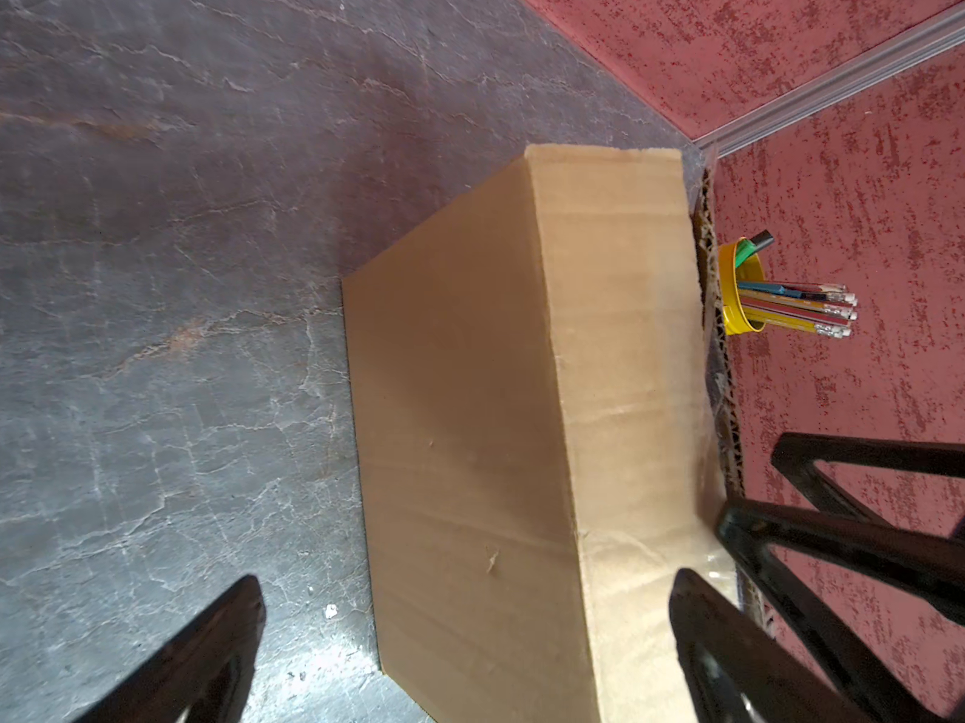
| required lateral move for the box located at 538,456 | right |
